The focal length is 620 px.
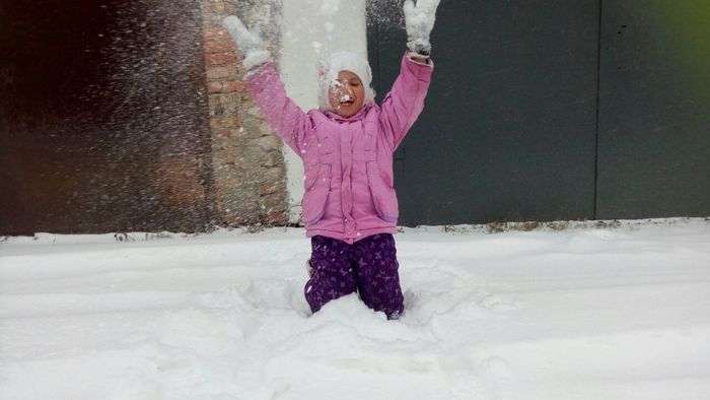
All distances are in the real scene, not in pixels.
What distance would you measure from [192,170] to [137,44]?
2.71 ft

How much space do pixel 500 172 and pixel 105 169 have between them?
2.53 m

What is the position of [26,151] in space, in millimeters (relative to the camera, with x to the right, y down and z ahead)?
(-2078, -305, 3898)

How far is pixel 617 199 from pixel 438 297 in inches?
80.2

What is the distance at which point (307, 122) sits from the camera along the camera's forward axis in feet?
7.95

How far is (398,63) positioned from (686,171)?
6.71ft

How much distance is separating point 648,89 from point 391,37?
5.51 ft

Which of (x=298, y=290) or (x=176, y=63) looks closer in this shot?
(x=298, y=290)

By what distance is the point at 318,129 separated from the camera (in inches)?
94.6

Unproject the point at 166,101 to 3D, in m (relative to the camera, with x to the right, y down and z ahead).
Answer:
(-1.16, -0.61, 3.80)

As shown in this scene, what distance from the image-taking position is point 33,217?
158 inches

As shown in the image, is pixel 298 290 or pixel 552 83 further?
pixel 552 83

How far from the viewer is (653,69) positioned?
3.88m

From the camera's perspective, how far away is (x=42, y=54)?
375 cm

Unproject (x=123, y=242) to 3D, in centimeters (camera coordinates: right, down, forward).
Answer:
(-145, 26, 385)

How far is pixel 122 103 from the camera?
3797 mm

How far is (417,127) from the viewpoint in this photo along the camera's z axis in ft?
12.7

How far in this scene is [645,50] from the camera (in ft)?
12.6

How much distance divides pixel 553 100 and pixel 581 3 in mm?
600

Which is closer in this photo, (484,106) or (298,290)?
(298,290)

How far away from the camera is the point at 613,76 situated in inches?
152
